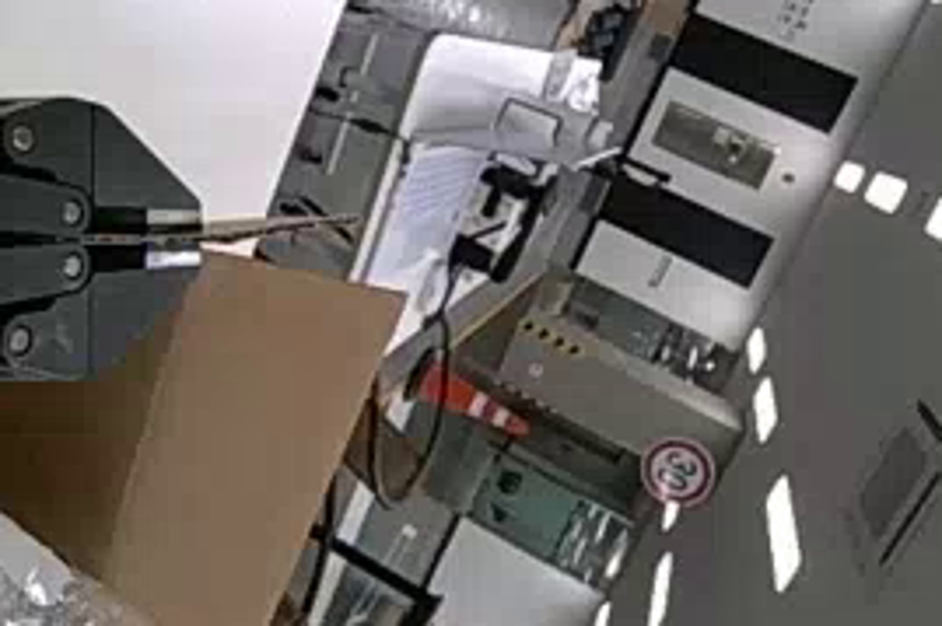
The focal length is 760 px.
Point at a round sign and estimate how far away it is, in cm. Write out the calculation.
Position in the image: (677, 470)
Endpoints: (642, 466), (711, 477)
Span in pixels = √((711 − 642)² + (477 − 466)²) = 70 px
Actual span ≈ 43.8 cm
Depth = focal length × actual span / span in pixels = 760 × 43.8 / 70 = 475.5 cm
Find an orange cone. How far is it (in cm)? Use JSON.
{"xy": [474, 396], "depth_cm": 494.1}
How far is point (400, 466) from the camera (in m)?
2.168
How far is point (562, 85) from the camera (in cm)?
173.6
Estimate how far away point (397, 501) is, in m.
2.059
